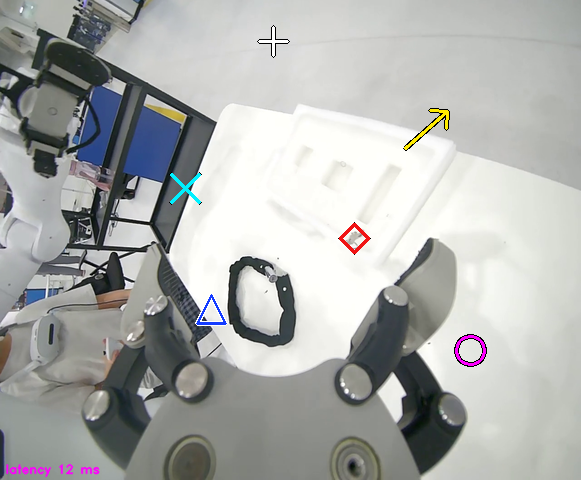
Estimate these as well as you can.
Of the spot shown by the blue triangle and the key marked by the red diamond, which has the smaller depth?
key marked by the red diamond

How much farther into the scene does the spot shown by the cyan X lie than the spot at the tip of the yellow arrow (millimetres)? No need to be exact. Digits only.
394

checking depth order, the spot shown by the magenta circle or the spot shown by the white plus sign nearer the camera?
spot shown by the magenta circle

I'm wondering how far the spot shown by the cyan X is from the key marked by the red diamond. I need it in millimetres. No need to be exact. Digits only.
1118

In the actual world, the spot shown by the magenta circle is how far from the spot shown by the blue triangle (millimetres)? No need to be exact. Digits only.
576

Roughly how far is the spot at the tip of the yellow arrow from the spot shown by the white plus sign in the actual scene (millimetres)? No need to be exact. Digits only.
1360

